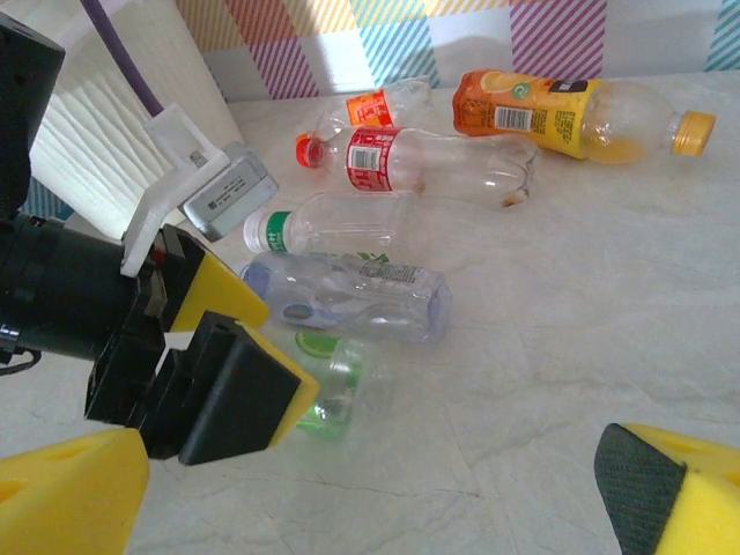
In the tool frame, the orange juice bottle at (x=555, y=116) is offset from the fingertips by fifteen centimetres right, three centimetres up and thirty-two centimetres forward.
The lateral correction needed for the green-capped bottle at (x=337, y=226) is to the left.
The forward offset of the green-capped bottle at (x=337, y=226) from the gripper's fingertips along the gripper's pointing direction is twenty-seven centimetres.
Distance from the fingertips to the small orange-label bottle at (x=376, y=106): forty-two centimetres.
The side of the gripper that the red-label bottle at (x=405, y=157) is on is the right.
